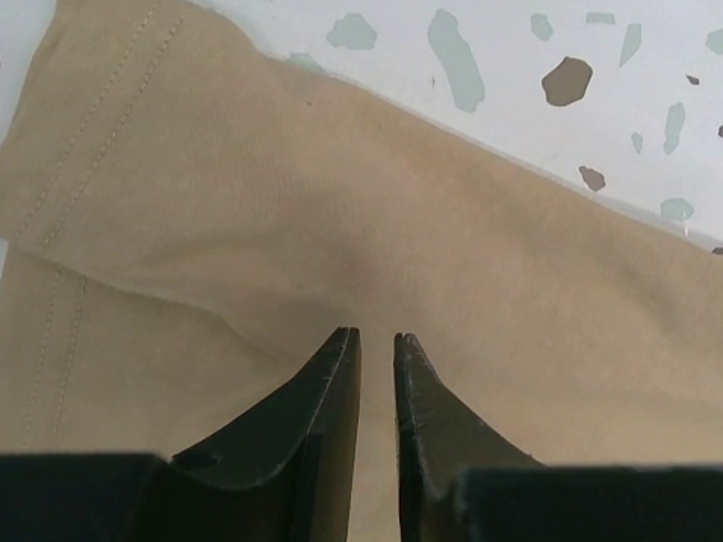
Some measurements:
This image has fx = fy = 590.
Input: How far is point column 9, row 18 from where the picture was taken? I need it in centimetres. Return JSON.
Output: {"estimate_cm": 15.9}
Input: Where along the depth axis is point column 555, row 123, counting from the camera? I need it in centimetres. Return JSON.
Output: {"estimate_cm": 18.8}
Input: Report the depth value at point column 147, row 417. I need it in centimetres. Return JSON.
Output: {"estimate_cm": 17.9}
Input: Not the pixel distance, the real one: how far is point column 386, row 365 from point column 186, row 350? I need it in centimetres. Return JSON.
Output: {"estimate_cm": 6.0}
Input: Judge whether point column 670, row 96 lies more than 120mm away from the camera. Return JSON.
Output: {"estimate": true}
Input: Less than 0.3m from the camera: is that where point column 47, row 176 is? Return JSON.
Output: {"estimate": true}
